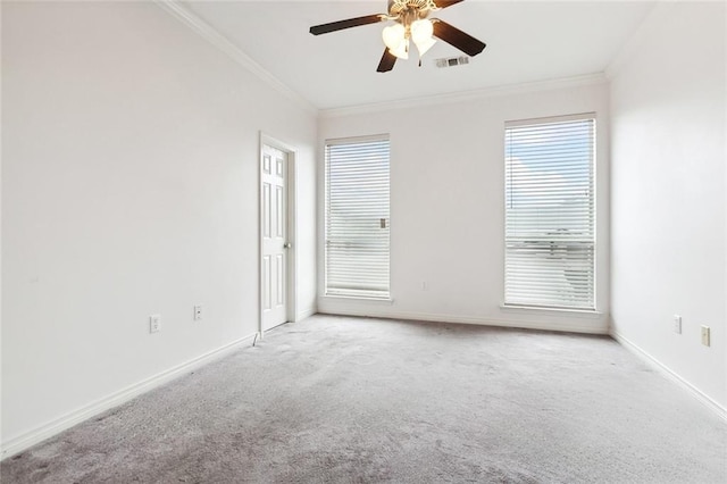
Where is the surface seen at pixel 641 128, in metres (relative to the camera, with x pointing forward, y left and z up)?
(3.08, -2.41, 0.98)

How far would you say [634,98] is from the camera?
3.22m

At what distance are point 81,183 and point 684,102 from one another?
12.9ft

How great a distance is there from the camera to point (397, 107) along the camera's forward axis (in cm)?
454

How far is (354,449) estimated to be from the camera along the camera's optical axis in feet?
5.89

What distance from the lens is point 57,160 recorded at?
76.0 inches

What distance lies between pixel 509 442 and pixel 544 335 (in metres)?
2.28

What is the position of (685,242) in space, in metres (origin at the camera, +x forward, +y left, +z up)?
(2.45, -2.22, 0.00)

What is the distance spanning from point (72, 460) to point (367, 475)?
4.66 ft

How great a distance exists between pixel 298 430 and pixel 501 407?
4.14 feet

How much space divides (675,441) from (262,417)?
225 centimetres

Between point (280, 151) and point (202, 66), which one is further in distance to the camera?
point (280, 151)

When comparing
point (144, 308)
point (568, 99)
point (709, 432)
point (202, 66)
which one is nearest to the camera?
point (709, 432)

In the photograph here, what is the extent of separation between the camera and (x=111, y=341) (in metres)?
2.24

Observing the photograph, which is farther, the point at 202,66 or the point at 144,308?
the point at 202,66

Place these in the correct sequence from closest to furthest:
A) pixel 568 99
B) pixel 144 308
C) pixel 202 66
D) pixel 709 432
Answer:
pixel 709 432, pixel 144 308, pixel 202 66, pixel 568 99

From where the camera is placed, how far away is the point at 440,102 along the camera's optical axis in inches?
172

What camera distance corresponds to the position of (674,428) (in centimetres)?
198

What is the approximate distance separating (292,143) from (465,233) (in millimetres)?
2351

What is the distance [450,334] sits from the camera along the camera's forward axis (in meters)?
3.84

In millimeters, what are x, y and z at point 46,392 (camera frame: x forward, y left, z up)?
(1894, 1694, -803)

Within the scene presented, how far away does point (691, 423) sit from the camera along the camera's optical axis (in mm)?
2041

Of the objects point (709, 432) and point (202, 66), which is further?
point (202, 66)
